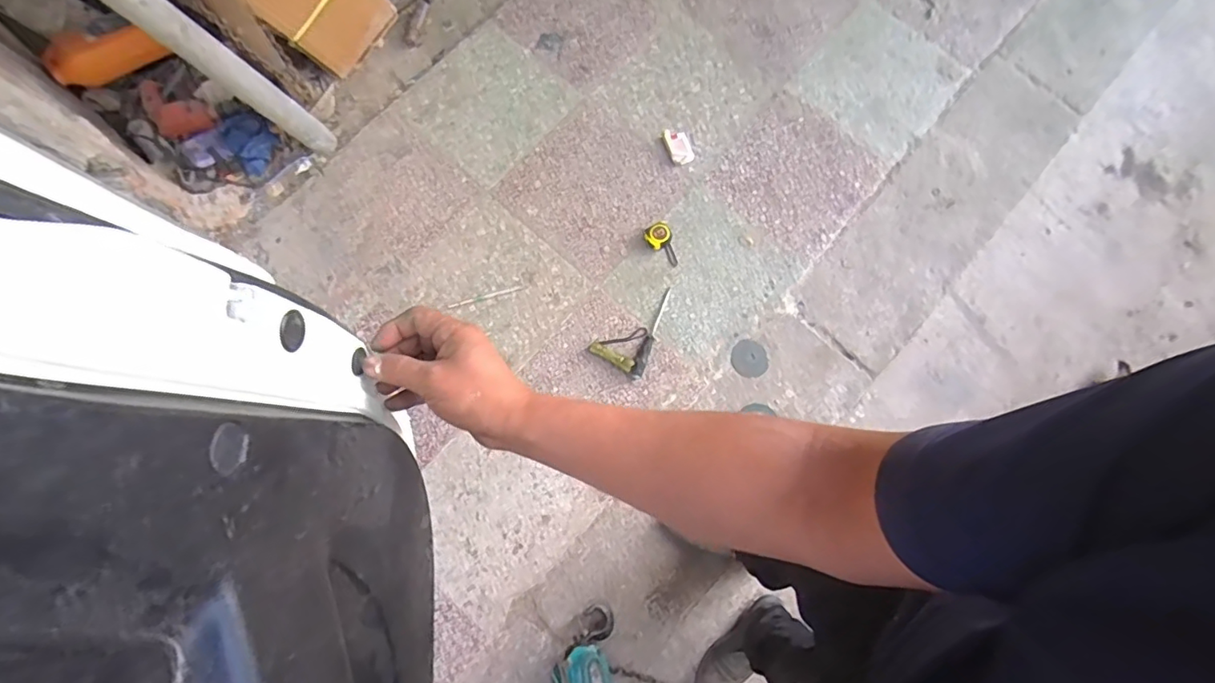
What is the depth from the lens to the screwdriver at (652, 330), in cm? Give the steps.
Edge pixels: (667, 287), (635, 378)
Physical span parallel to the image plane ≈ 24.7 cm
Apparent span = √((667 − 635)² + (378 − 287)²) = 96 px
Focal length ≈ 540 px
Depth = focal length × physical span / apparent span = 540 × 24.7 / 96 = 138.9 cm
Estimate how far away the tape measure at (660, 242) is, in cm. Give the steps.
Edge pixels: (650, 225), (677, 265)
Physical span parallel to the image plane ≈ 12.6 cm
Apparent span = √((677 − 650)² + (265 − 225)²) = 48 px
Depth = focal length × physical span / apparent span = 540 × 12.6 / 48 = 141.8 cm
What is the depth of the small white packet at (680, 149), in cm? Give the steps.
Edge pixels: (666, 129), (682, 165)
Physical span parallel to the image plane ≈ 11.0 cm
Apparent span = √((682 − 666)² + (165 − 129)²) = 39 px
Depth = focal length × physical span / apparent span = 540 × 11.0 / 39 = 152.3 cm
